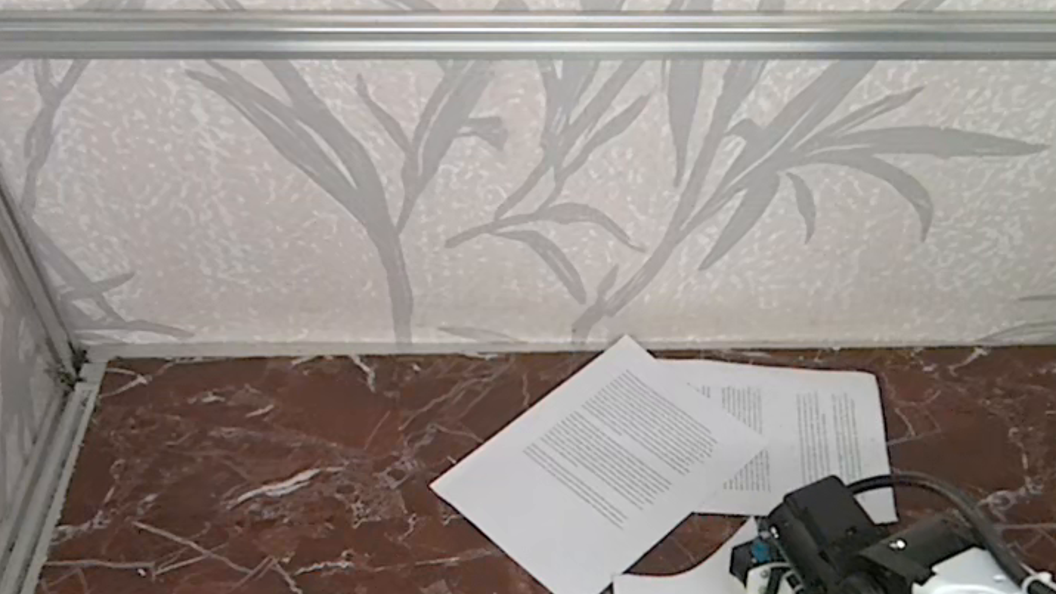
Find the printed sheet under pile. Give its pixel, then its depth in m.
(597, 478), 1.124 m
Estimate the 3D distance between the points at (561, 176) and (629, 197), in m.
0.078
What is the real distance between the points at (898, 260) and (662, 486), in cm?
37.5
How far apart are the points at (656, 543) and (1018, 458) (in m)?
0.408
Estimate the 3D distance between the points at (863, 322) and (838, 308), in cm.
3.8
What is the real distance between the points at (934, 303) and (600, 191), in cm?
42.3
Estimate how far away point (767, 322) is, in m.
1.260
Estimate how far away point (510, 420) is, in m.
1.171
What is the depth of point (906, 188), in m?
1.122
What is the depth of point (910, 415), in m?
1.184
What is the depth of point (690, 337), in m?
1.273
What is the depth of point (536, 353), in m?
1.263
